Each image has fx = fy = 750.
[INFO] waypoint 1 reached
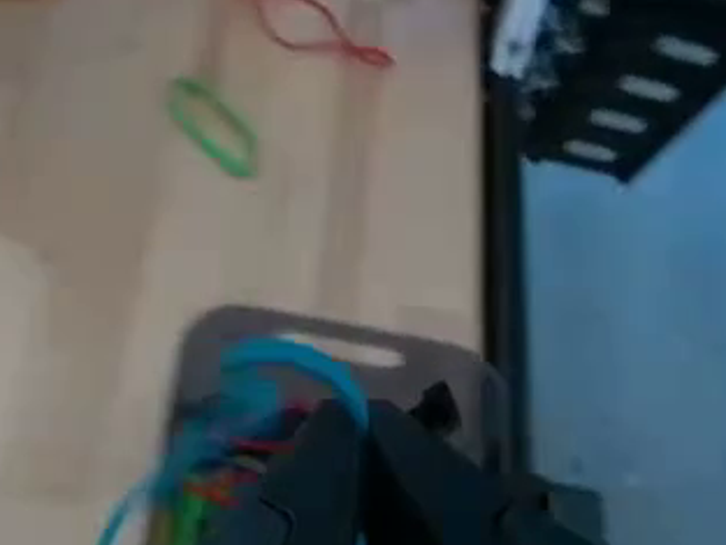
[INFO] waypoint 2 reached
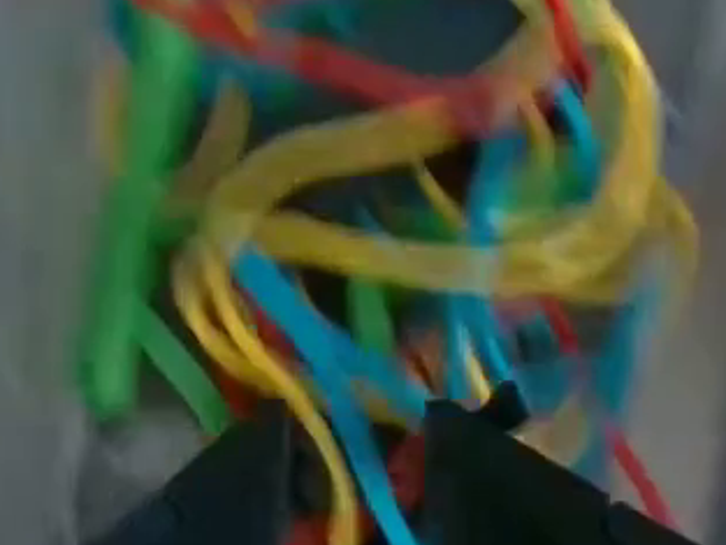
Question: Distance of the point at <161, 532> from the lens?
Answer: 0.064 m

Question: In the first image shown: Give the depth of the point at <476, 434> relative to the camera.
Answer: 0.402 m

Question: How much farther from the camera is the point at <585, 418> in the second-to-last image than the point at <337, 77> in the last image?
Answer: 1.168 m

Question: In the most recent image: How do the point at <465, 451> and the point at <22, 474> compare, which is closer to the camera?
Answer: The point at <465, 451>

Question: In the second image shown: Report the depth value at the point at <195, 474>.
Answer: 0.078 m

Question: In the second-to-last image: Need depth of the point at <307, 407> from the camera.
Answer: 0.375 m

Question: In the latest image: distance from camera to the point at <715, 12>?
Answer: 0.173 m

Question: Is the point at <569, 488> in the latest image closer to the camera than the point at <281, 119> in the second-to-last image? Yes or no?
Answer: Yes

